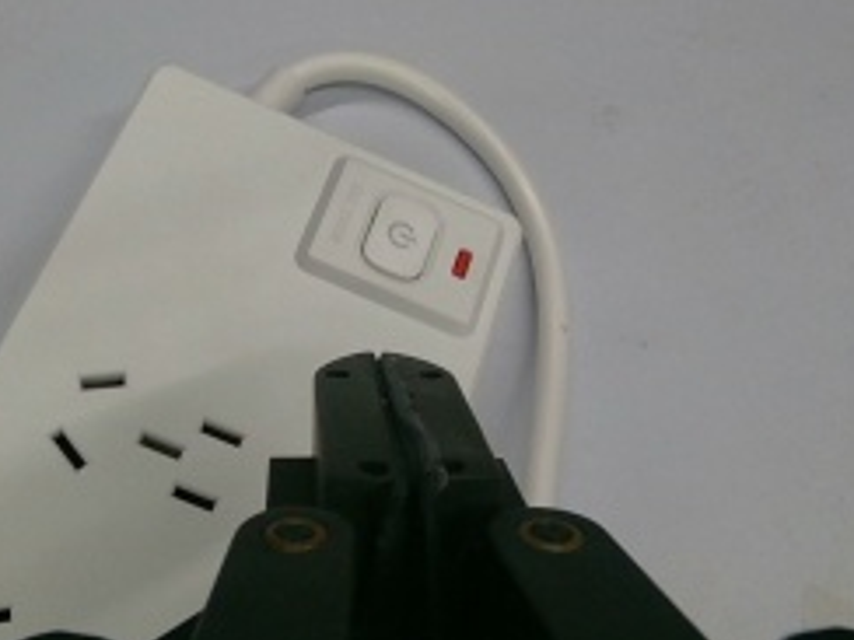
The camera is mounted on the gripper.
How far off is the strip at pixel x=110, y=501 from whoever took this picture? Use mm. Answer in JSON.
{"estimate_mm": 132}
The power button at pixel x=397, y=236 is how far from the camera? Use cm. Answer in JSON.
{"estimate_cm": 15.5}
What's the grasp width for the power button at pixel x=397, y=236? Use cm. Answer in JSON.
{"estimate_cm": 1.3}
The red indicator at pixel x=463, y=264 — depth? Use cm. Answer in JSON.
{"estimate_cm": 15.7}
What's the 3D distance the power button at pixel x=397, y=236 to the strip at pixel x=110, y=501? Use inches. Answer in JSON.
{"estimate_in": 3.0}
